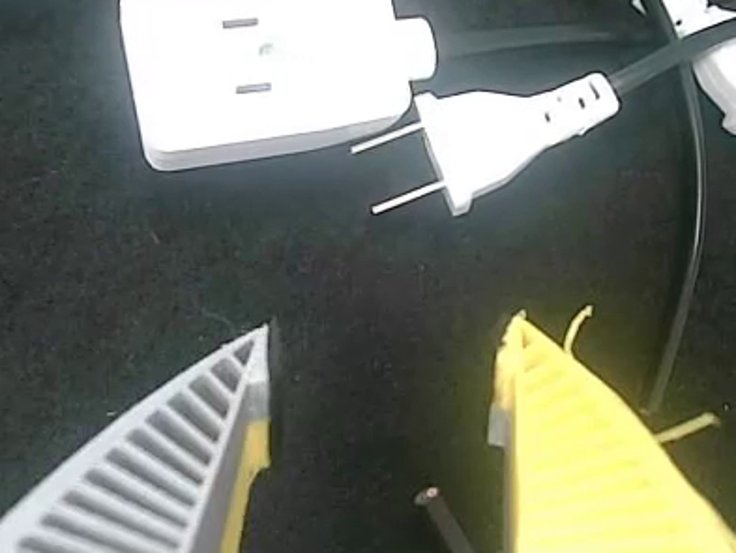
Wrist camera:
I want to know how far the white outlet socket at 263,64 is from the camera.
Roughly 14.9 cm.
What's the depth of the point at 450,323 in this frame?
17.3 cm.
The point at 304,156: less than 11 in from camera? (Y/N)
Y
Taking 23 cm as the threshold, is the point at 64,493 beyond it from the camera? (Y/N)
N
